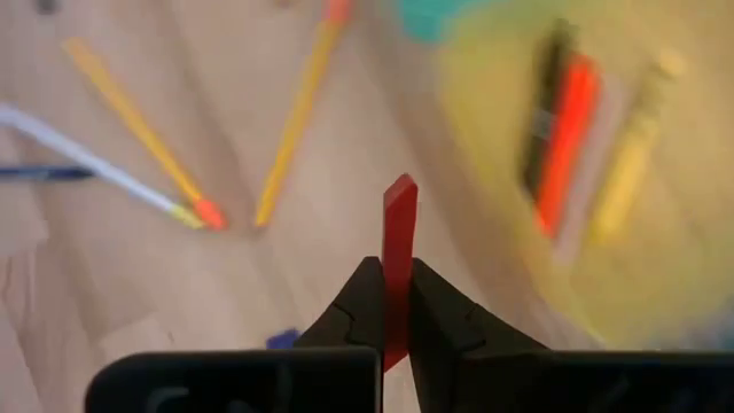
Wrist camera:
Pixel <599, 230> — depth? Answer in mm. roughly 242 millimetres
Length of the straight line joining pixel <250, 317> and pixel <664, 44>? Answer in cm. roughly 33 centimetres
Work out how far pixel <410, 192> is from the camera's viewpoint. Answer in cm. roughly 9 centimetres
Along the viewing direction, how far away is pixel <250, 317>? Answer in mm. roughly 246 millimetres
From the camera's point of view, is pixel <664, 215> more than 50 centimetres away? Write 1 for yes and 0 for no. 0
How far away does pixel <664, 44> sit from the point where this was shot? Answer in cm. roughly 25 centimetres
